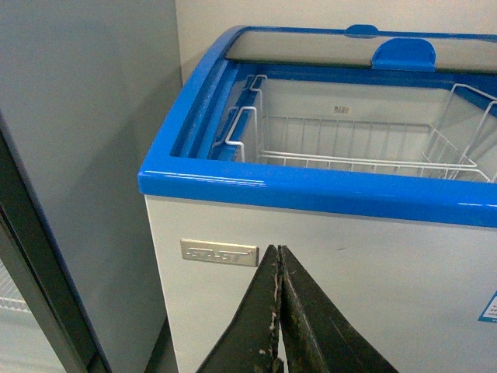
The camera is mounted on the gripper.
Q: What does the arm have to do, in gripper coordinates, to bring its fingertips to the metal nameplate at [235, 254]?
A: Left 2.0 cm, down 12.5 cm, forward 14.2 cm.
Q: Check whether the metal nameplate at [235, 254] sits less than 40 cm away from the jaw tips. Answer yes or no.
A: Yes.
